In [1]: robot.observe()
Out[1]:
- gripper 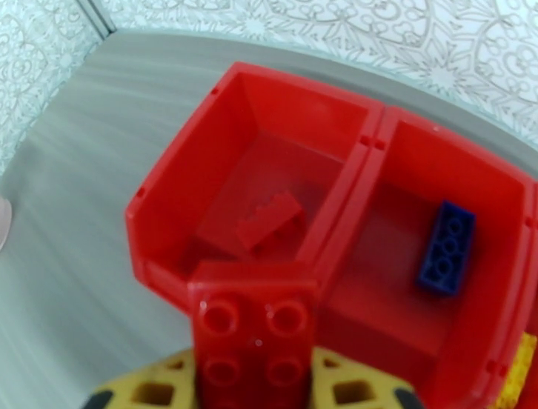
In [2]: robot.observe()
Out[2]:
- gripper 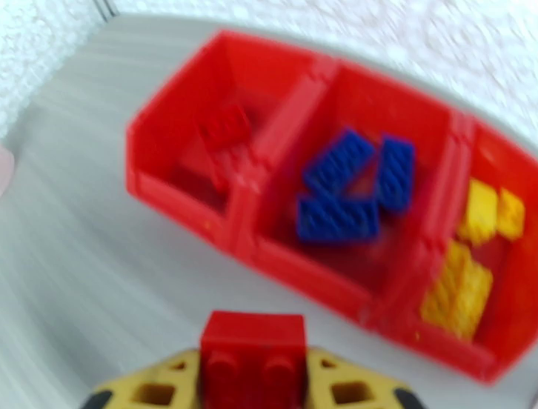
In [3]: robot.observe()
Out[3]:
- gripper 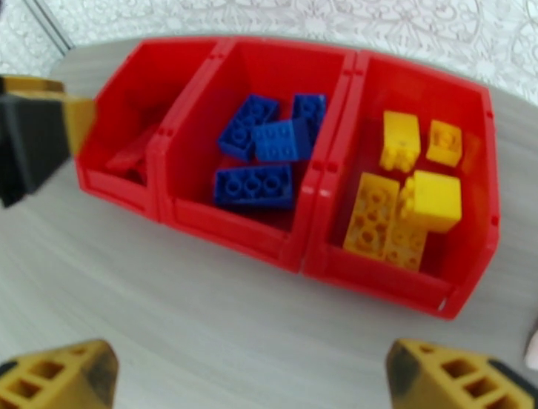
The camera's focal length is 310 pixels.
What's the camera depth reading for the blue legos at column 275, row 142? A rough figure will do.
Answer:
I'd estimate 0.25 meters.
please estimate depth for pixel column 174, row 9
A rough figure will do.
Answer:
The depth is 0.41 meters.
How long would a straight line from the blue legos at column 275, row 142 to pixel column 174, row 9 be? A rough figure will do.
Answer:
About 0.35 meters.
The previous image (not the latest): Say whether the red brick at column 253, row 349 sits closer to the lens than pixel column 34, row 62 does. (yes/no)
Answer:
Yes.
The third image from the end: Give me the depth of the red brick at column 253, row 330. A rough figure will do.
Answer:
It's about 0.07 meters away.
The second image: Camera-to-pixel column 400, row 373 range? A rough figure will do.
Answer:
Pixel column 400, row 373 sits about 0.20 meters away.
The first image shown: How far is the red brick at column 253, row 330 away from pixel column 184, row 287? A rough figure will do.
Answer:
I'd say 0.14 meters.
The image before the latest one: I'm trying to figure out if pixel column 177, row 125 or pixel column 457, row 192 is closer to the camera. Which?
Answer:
Pixel column 457, row 192 is closest.
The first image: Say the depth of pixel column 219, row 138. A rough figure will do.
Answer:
I'd estimate 0.23 meters.
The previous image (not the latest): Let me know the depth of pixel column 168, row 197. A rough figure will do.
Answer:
Its depth is about 0.24 meters.
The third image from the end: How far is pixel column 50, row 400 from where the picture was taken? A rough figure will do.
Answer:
It's about 0.21 meters away.
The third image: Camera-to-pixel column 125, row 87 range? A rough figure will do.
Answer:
Approximately 0.29 meters.
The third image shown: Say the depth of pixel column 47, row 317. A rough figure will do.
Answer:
I'd say 0.26 meters.
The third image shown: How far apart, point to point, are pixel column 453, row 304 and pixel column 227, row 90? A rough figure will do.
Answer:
Around 0.25 meters.
